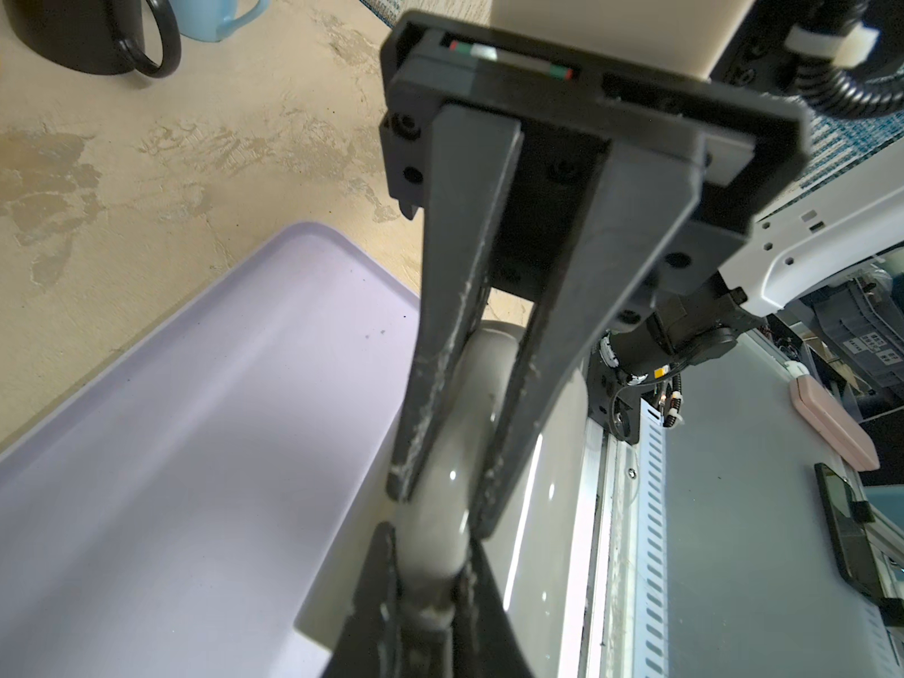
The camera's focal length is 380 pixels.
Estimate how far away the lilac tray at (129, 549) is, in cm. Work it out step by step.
Physical size ≈ 16.6 cm
Opposite edges: (86, 386), (290, 638)
Size in pixels = √((290 − 86)² + (638 − 386)²) = 324 px
Depth = focal length × physical size ÷ size in pixels = 380 × 16.6 ÷ 324 = 19.5 cm
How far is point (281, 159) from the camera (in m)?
0.346
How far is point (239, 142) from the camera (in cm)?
33.2
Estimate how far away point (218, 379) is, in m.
0.236
